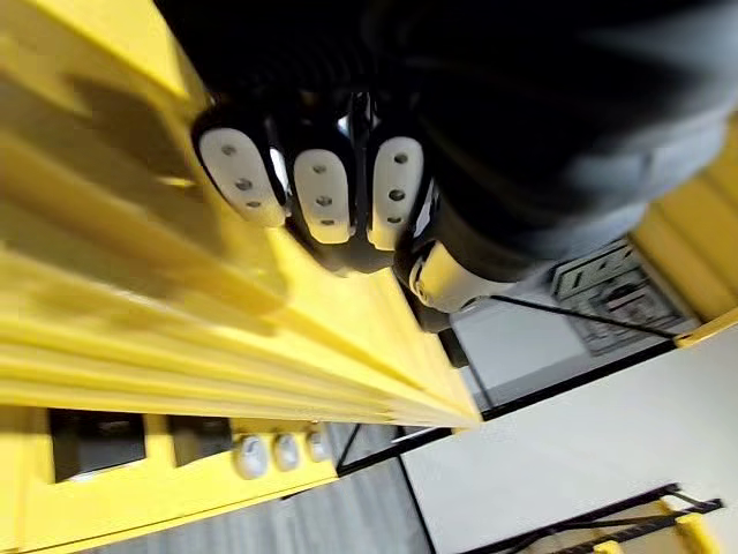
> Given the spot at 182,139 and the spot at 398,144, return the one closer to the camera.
The spot at 398,144.
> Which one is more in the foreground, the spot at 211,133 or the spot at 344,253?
The spot at 211,133.
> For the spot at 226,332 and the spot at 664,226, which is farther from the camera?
The spot at 664,226.
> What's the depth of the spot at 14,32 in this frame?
0.083 m.
